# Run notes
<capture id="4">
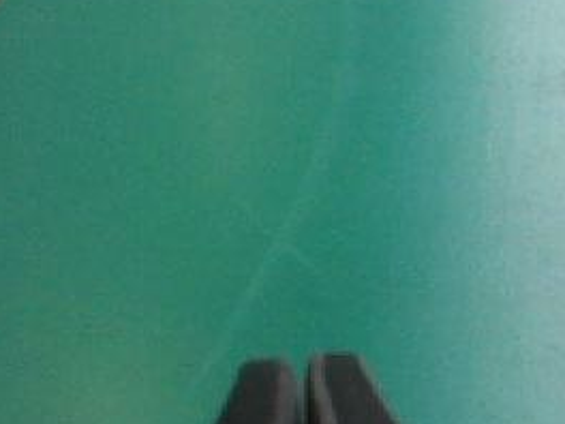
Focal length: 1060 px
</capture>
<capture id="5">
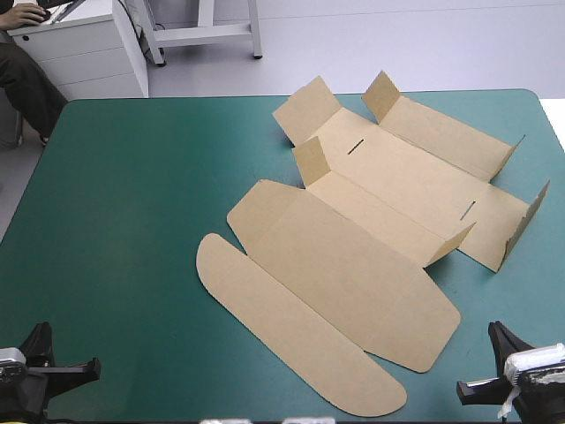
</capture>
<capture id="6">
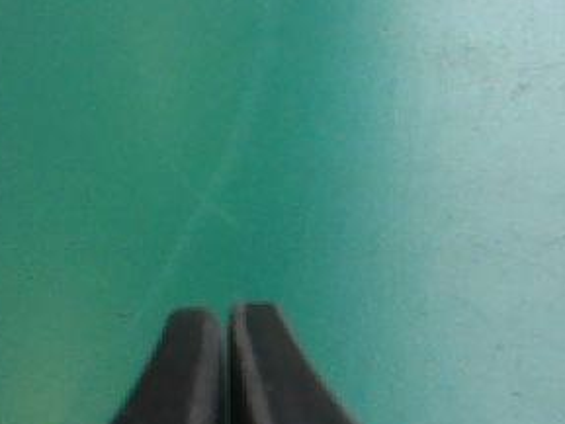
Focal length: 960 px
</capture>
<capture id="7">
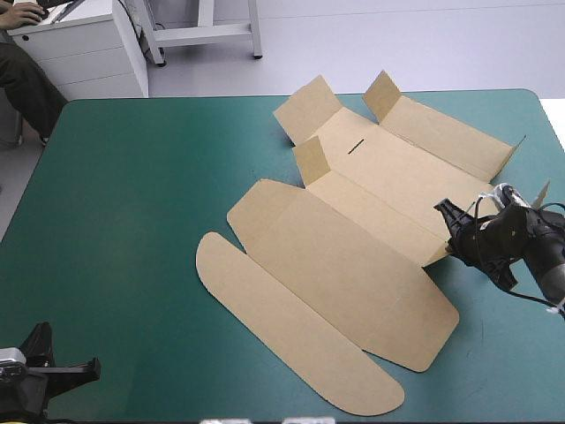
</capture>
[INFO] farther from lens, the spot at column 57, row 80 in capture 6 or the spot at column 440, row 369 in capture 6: spot at column 57, row 80 in capture 6
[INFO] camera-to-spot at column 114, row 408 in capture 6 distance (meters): 0.321
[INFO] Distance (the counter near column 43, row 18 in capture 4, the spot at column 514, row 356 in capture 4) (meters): 0.305
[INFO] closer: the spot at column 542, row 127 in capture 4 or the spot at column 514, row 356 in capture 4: spot at column 514, row 356 in capture 4
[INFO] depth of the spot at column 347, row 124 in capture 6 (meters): 0.421
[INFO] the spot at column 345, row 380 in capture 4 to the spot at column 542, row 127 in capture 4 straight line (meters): 0.337
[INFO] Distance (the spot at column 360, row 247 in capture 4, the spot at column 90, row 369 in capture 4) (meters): 0.105
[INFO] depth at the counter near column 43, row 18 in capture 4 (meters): 0.528
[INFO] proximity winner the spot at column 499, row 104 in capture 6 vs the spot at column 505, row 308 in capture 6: spot at column 505, row 308 in capture 6
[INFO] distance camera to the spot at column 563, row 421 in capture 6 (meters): 0.313
